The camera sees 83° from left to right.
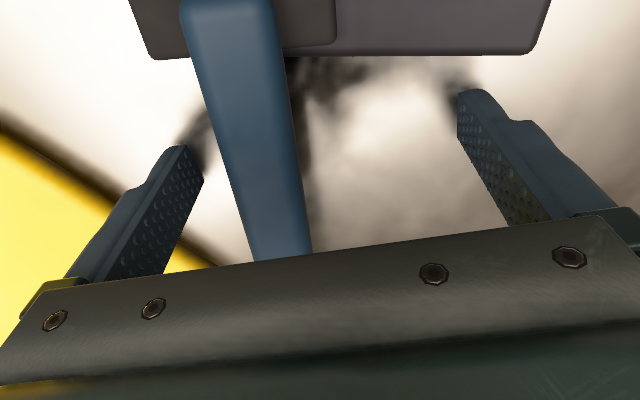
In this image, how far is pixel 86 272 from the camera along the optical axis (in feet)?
0.32

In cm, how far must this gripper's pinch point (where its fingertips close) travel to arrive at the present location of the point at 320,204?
3.5

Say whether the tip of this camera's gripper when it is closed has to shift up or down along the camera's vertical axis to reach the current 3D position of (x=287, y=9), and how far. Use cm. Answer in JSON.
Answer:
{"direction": "up", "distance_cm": 3.1}

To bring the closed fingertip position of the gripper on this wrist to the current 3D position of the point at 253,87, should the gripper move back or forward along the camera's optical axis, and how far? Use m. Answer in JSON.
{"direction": "back", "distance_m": 0.041}

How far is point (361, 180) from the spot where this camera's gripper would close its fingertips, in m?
0.03

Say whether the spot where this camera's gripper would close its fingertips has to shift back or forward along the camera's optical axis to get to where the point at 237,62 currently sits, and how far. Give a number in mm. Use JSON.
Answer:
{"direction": "back", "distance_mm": 46}

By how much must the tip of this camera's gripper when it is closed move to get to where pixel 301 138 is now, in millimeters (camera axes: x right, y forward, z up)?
(-8, 0, 1)

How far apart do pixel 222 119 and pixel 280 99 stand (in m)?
0.02

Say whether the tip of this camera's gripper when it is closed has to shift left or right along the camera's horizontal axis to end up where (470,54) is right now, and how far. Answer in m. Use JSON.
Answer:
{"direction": "right", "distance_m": 0.051}

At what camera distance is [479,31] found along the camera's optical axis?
115mm

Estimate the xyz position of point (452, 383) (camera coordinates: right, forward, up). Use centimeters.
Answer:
(1.7, 4.5, -2.3)

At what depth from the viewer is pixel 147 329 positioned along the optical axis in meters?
0.06

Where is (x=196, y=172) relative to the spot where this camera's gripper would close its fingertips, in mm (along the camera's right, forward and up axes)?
(-53, 5, -13)

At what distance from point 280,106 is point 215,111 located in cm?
2.1

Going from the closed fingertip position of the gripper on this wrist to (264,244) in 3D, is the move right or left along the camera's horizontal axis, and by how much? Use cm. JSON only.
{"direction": "left", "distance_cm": 2.4}

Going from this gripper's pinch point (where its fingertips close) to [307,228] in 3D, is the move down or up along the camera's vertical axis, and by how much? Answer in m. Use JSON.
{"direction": "down", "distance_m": 0.037}

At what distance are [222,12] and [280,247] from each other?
0.09 m

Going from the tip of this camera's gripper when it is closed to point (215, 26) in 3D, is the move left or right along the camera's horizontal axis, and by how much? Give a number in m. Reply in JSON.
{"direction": "left", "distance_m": 0.029}

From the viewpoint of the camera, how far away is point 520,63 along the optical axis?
0.13 meters

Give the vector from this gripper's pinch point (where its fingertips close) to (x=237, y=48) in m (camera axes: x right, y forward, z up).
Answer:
(-0.023, -0.048, 0.018)
